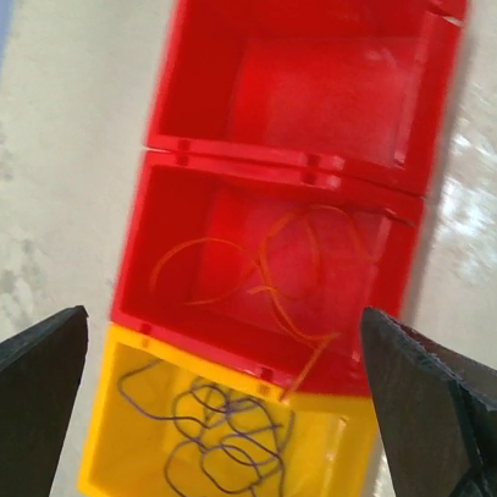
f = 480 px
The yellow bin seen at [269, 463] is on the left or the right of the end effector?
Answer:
right
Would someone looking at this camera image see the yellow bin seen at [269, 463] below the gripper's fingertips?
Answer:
yes
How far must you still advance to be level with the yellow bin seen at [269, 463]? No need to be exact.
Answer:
27 millimeters
